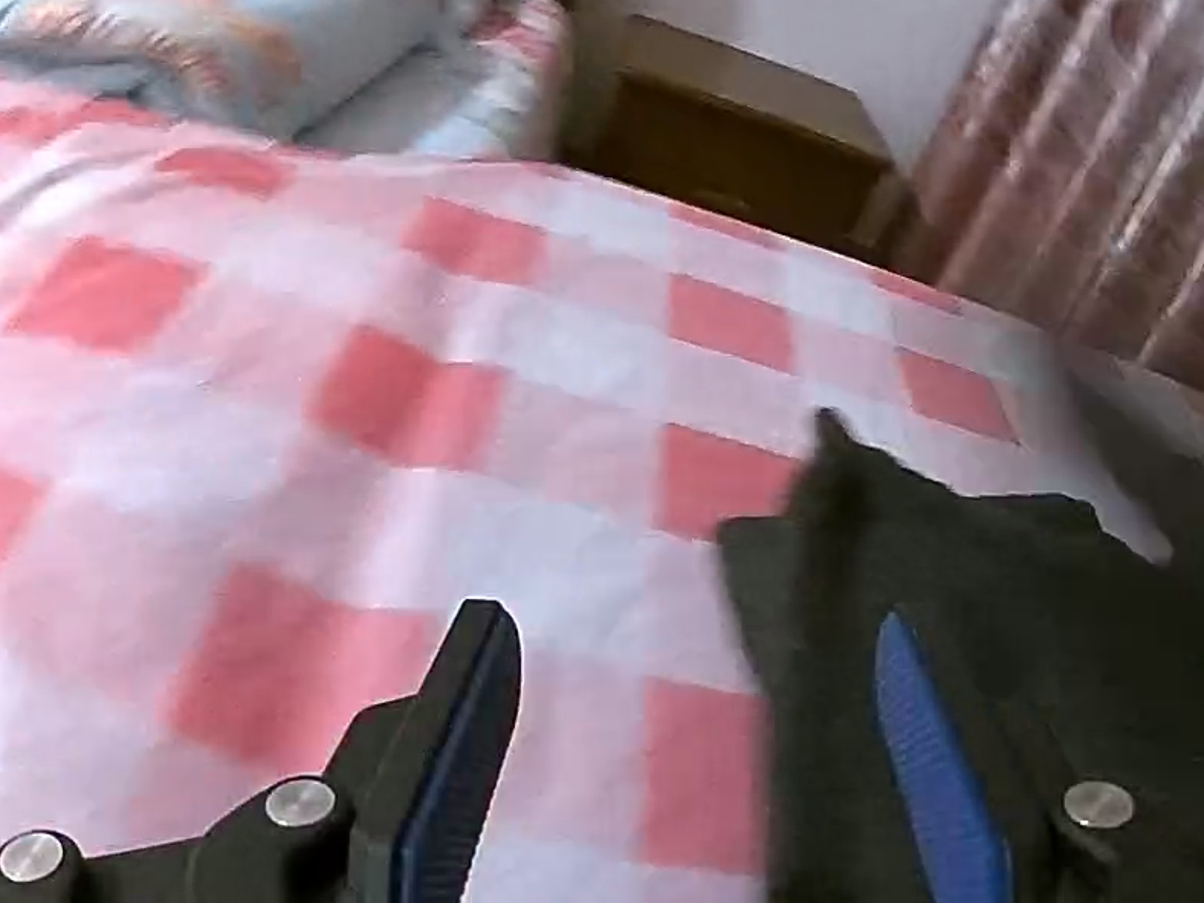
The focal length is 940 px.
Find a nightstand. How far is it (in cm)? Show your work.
Pixel: (720, 129)
Endpoints: (614, 92), (885, 183)
Apparent span = √((885 - 614)² + (183 - 92)²) = 286 px
Actual span ≈ 46.3 cm
Distance = focal length · actual span / apparent span = 940 · 46.3 / 286 = 152.2 cm
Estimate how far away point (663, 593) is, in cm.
26.2
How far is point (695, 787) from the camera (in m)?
0.212
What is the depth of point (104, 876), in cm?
6.7
